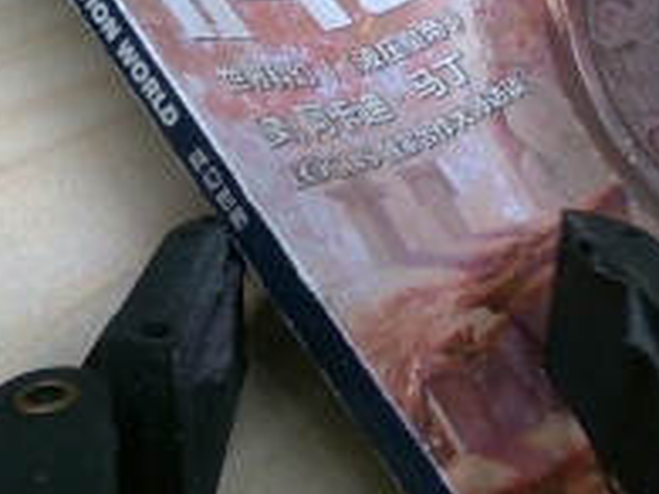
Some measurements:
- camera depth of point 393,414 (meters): 0.085
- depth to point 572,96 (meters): 0.121
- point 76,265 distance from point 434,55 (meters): 0.065
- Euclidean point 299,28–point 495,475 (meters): 0.070
